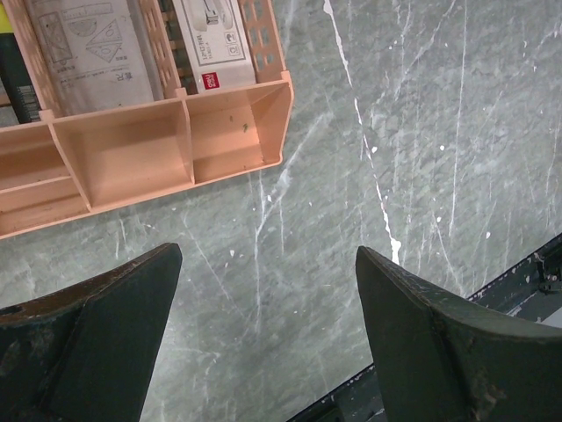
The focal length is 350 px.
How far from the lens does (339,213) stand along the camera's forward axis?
1.296 ft

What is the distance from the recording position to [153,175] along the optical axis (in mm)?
284

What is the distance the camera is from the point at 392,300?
0.103 meters

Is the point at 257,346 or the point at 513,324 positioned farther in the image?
the point at 257,346

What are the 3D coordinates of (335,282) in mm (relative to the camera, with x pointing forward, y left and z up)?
(401, -64, -81)

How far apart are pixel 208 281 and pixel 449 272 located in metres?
0.338

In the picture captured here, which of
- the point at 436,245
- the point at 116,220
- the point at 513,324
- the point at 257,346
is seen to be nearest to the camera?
the point at 513,324

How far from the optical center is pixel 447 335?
69mm

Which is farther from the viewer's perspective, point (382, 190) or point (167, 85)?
point (382, 190)

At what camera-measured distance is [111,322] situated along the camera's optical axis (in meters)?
0.093

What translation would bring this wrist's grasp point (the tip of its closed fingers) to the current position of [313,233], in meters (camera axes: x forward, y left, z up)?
(0.234, -0.036, -0.004)

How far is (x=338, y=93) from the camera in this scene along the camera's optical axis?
14.98 inches

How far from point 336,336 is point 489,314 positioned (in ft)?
1.165

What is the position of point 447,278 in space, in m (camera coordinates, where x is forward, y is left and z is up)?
(0.478, -0.234, -0.091)

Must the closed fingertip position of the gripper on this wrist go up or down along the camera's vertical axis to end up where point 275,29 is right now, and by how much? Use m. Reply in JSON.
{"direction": "up", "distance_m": 0.154}

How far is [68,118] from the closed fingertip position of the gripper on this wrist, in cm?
15.8

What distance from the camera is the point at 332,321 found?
405mm

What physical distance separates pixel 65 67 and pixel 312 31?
237mm

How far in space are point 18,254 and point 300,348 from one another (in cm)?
28.8

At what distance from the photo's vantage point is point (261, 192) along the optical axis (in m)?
0.354

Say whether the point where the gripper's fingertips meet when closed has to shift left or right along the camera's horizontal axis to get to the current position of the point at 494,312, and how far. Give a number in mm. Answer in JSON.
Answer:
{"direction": "right", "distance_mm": 50}

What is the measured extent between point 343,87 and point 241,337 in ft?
0.961

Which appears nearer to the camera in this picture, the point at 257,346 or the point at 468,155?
the point at 257,346

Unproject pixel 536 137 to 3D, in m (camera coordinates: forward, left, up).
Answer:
(0.533, -0.404, 0.119)

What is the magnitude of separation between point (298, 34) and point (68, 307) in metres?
0.352

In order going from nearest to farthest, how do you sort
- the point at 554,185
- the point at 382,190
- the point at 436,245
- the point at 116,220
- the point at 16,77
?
the point at 16,77 < the point at 116,220 < the point at 382,190 < the point at 436,245 < the point at 554,185

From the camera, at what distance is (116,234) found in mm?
302
